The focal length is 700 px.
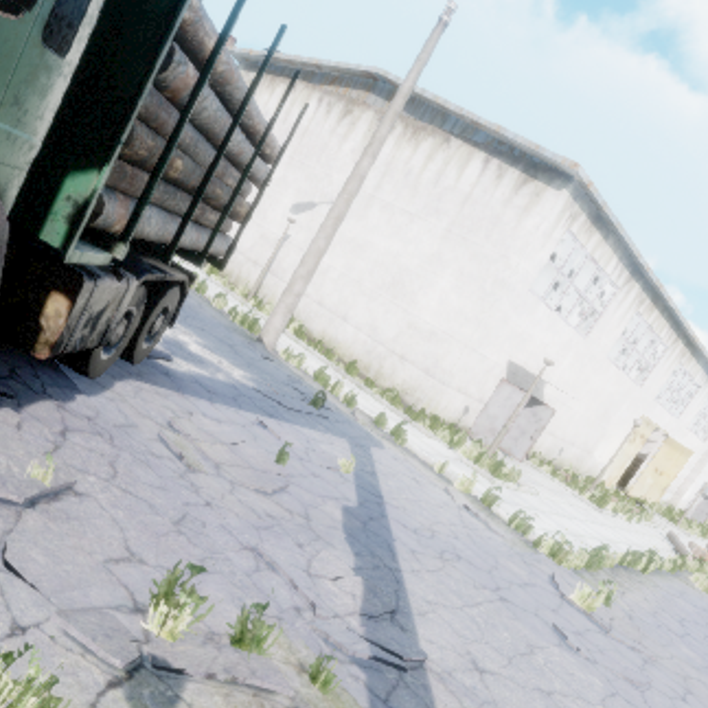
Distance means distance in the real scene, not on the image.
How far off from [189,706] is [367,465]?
8088 millimetres

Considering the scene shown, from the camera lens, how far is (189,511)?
6.16 m

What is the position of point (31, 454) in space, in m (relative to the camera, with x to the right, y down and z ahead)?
(-2.54, 0.80, 5.34)

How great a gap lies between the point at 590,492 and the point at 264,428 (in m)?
18.7

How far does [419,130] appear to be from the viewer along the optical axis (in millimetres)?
23967

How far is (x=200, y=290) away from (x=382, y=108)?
9703 mm

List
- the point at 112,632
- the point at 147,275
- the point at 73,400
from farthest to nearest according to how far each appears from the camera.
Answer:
the point at 147,275 → the point at 73,400 → the point at 112,632

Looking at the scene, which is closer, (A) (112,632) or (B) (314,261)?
(A) (112,632)

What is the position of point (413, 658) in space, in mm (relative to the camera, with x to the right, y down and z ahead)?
(492, 2556, 5639)

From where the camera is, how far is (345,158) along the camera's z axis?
25.6 m

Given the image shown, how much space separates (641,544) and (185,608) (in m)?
21.3

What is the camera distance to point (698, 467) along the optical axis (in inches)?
1906

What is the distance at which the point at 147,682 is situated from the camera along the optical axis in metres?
3.72

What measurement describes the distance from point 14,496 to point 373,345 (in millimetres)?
18422

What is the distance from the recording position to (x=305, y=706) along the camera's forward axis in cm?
433

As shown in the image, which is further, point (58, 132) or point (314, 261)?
point (314, 261)

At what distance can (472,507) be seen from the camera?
13.3m

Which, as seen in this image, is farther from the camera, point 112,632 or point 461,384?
point 461,384

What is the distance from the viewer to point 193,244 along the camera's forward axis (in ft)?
27.7

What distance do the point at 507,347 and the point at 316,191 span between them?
9.02 meters

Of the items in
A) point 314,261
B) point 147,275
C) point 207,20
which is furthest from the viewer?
point 314,261

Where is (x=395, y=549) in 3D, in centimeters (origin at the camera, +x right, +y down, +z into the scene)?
(50, 241, 839)

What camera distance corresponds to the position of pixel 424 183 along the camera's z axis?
23302mm
